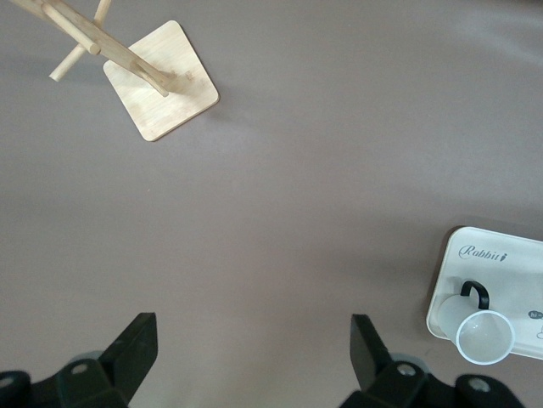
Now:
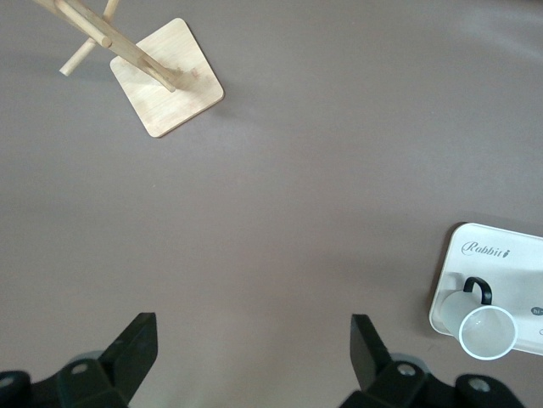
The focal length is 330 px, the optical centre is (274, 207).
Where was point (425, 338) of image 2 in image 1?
[422, 342]
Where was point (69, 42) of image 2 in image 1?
[61, 45]
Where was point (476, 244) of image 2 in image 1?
[473, 248]
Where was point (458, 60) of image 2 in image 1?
[455, 63]
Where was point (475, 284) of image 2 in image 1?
[472, 288]
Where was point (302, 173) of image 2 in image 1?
[298, 177]
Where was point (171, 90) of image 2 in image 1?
[164, 94]
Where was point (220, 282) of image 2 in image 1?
[216, 287]
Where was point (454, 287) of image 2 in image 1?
[451, 291]
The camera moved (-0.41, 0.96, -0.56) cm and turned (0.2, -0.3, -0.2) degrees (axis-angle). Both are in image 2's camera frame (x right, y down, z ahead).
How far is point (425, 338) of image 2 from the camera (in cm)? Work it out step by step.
Match in image 1: (422, 342)
Lens distortion: small
Corrected for the turn = (422, 342) rotated by (-0.2, 0.3, 0.2) degrees = (424, 344)
Disparity in y = 344 − 338 = 6 px, too small to triangulate
Depth ≈ 64.2 cm
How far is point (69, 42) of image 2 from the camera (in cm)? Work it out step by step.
Match in image 1: (61, 45)
Lens distortion: small
Corrected for the turn = (61, 45) rotated by (-0.2, 0.3, 0.2) degrees = (64, 46)
Disparity in x = 64 − 69 = -5 px, too small to triangulate
Depth ≈ 60.6 cm
